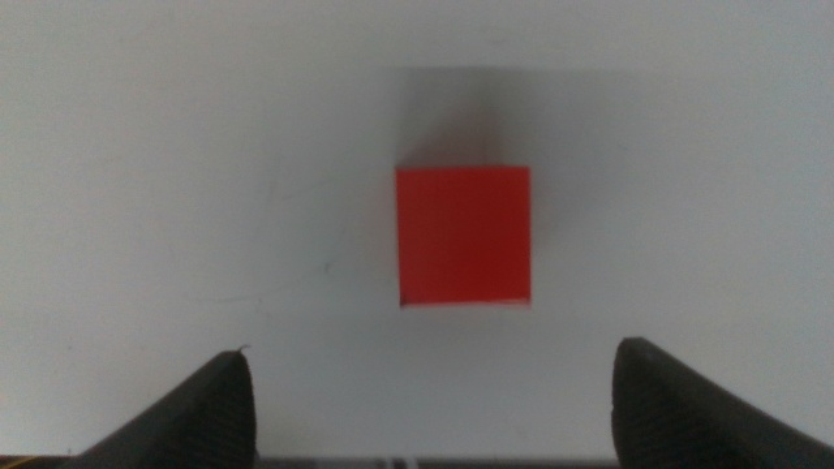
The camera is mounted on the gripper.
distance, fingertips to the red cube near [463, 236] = 9 cm
